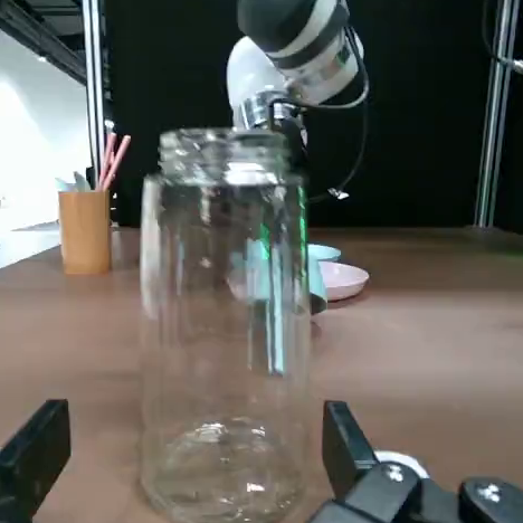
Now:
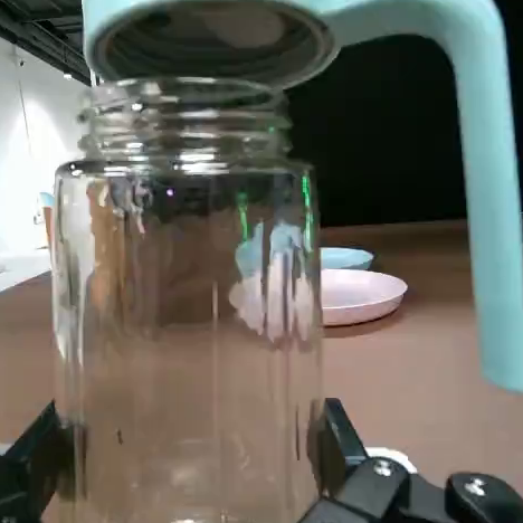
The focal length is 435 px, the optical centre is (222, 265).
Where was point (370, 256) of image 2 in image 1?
[338, 252]
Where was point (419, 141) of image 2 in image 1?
[384, 154]
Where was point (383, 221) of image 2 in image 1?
[349, 224]
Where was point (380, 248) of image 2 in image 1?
[346, 247]
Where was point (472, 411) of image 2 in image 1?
[412, 355]
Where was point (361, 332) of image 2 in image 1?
[333, 307]
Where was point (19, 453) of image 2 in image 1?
on the gripper
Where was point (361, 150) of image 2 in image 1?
[333, 158]
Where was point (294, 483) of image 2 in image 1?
[315, 349]
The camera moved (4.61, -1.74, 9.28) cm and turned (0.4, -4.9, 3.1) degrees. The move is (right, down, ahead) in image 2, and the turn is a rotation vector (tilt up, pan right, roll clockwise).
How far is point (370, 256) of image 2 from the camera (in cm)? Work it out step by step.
In image 1: (338, 252)
Lens distortion: small
Without the rotation = (338, 252) rotated by (-0.4, 4.9, -3.1) degrees = (378, 247)
Parallax in y = 247 − 256 = -9 px, too small to triangulate
Depth ≈ 63.7 cm
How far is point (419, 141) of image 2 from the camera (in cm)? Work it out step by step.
In image 1: (384, 154)
Lens distortion: small
Without the rotation = (384, 154) rotated by (-0.4, 4.9, -3.1) degrees = (421, 143)
Parallax in x = 421 − 419 = 2 px, too small to triangulate
Depth ≈ 114.4 cm
